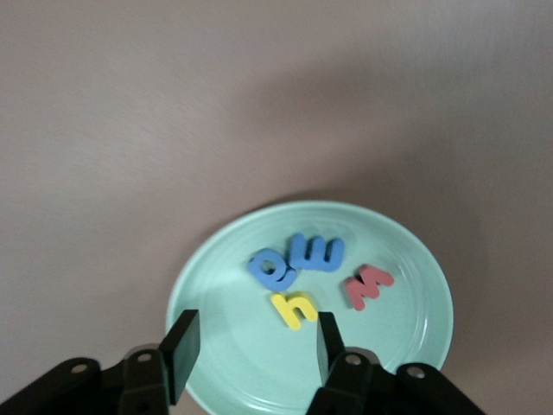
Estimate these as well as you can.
Q: What vertical jog, in the end effector's frame, puts the fingertips in line with the green plate at pixel (256,367)? [centimeters] Use signs: + is down.
A: 7.3
Q: How far is it, along the gripper's heading, from the fingertips to the green plate at pixel (256,367)? [centimeters]
A: 10.0
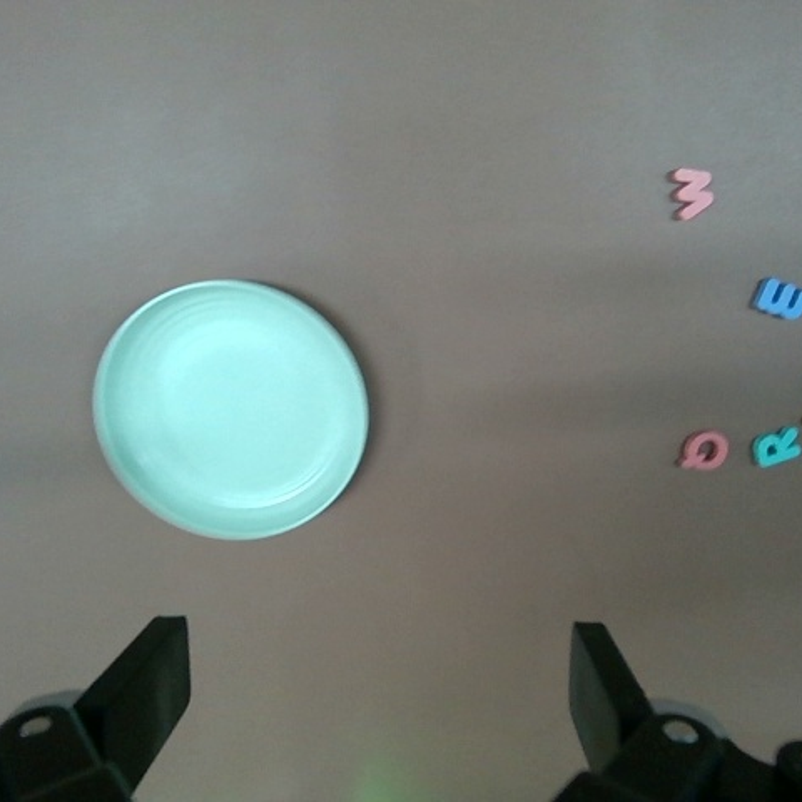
Q: What vertical jog, in the end effector's frame, puts the fingertips in line with the green plate at pixel (234,408)? [centimeters] Use signs: + is down.
A: -3.2
Q: How far is it, along the gripper's heading, from the fingertips to the green plate at pixel (234,408)? [centimeters]
A: 34.2
